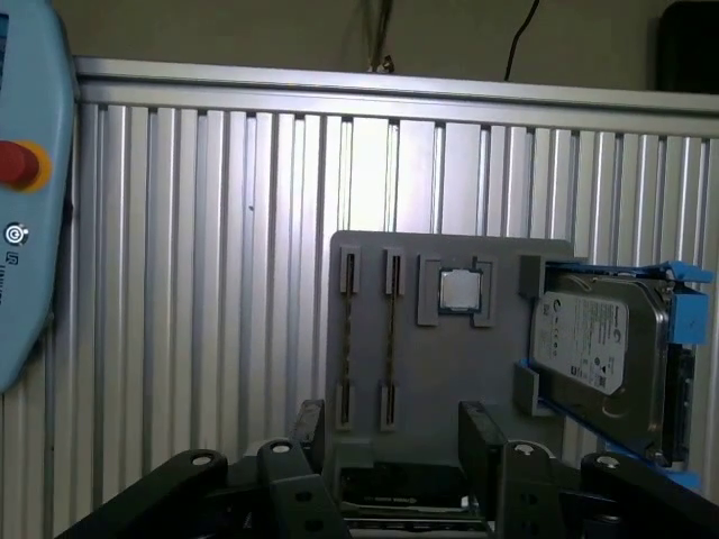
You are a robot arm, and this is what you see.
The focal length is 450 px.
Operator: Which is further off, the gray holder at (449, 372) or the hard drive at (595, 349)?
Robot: the gray holder
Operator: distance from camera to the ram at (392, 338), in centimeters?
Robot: approx. 36.5 centimeters
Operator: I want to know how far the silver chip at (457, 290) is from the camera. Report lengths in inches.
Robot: approx. 14.2 inches
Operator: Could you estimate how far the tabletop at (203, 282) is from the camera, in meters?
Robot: approx. 0.367 meters
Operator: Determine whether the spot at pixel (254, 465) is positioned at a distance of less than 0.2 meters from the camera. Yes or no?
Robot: yes
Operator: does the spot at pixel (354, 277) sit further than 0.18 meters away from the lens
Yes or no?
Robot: yes
